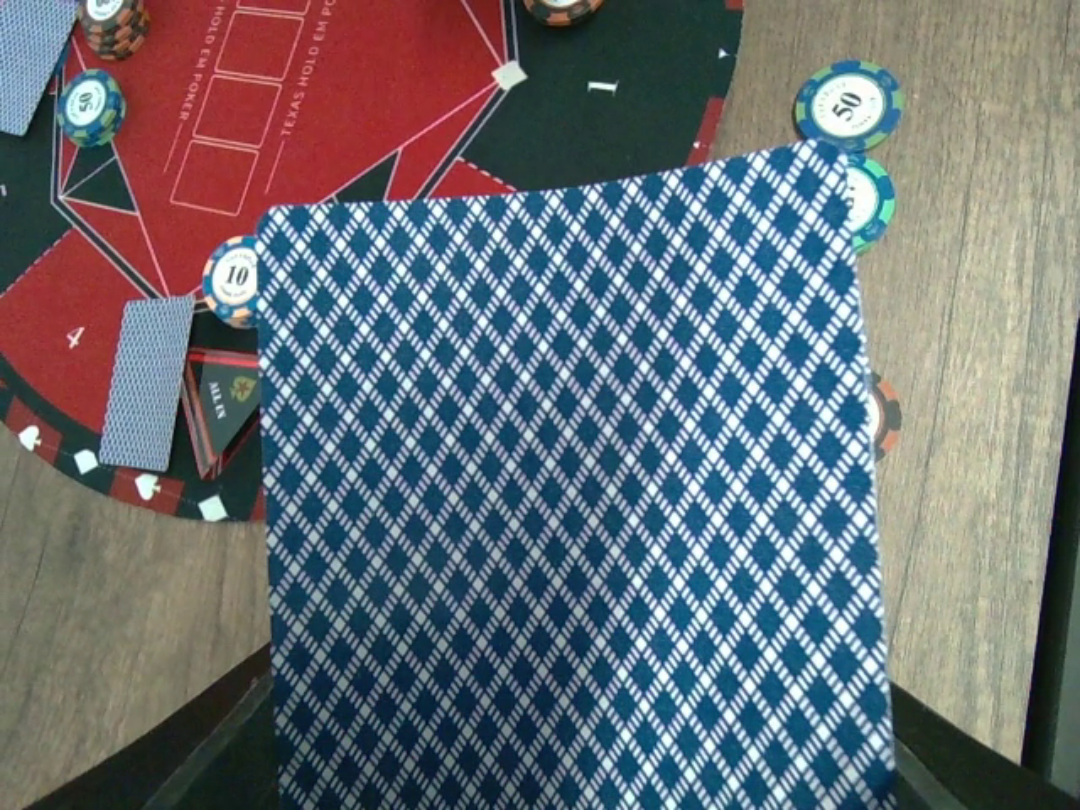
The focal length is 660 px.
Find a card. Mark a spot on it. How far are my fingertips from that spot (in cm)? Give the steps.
Where the fingertips would meet: pixel (551, 651), depth ≈ 9.5 cm
Card: pixel (574, 490), depth ≈ 6.4 cm
Forward = object depth - fingertip depth = 6.4 - 9.5 = -3.1 cm
Right of the fingertips ≈ 0.2 cm
Down from the fingertips ≈ -2.7 cm
Distance = sqrt(forward^2 + right^2 + down^2) = sqrt((-3.1)^2 + 0.2^2 + (-2.7)^2) = 4.1 cm
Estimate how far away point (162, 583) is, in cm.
31.7
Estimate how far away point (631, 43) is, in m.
0.291
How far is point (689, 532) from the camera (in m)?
0.061
